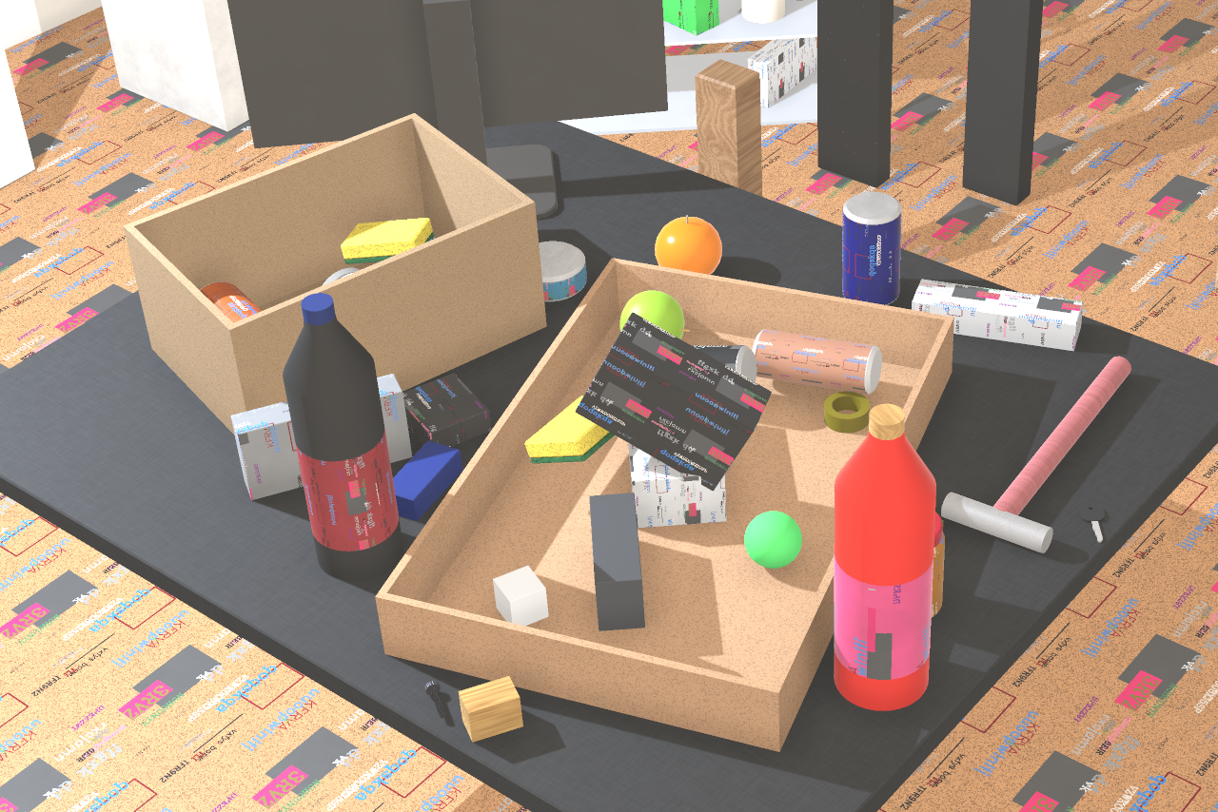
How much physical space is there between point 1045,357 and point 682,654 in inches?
24.05

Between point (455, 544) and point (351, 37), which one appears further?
point (351, 37)

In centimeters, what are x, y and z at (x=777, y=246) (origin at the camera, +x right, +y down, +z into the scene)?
(20.3, -19.2, 260.7)

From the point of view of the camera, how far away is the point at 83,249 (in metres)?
4.046

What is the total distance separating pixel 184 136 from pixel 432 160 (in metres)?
1.925

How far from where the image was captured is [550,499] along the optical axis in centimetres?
225.1

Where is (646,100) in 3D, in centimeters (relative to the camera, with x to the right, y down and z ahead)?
(4.7, -38.0, 268.9)

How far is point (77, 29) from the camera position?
15.632ft

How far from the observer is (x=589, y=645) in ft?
6.469

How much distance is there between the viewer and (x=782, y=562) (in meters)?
2.121

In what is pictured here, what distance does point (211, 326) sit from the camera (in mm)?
2286

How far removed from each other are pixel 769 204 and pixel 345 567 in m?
0.807

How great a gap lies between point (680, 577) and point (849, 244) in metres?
0.510

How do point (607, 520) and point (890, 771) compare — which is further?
point (607, 520)

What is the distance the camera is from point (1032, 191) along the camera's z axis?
4006 millimetres

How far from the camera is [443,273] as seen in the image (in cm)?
237.3

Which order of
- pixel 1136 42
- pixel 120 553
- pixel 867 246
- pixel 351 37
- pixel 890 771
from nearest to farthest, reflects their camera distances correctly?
pixel 890 771 < pixel 120 553 < pixel 867 246 < pixel 351 37 < pixel 1136 42

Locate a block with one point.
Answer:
[490,708]

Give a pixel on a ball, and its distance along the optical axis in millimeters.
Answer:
(773, 539), 2109 millimeters
